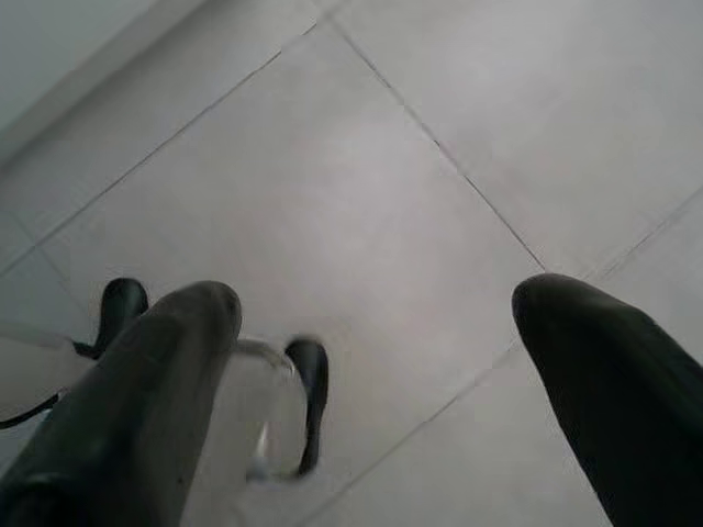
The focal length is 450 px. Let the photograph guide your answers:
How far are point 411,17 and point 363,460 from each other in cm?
62.7

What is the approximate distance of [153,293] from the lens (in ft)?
2.09

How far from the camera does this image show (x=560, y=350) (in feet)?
0.27

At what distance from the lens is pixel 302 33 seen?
0.65 meters

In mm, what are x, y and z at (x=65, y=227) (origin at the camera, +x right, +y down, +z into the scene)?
(-424, -45, 657)

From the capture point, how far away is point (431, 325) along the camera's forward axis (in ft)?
2.00

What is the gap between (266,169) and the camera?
635mm

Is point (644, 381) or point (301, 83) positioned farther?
point (301, 83)

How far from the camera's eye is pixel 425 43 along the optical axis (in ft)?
2.09

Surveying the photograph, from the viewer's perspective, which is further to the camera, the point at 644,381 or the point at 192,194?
the point at 192,194

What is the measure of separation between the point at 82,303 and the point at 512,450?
0.64 m

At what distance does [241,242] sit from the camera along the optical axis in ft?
2.08

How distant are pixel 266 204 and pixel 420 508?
0.47m

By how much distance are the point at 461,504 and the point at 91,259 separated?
2.049 ft

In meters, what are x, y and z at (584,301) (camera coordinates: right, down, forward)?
(0.042, 0.008, 0.080)

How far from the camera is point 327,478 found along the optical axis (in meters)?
0.60

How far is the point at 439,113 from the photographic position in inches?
24.75

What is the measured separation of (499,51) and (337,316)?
44.1cm

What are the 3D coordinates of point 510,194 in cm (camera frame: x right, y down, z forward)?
(22.0, -8.8, 61.8)

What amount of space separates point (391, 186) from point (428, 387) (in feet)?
0.92
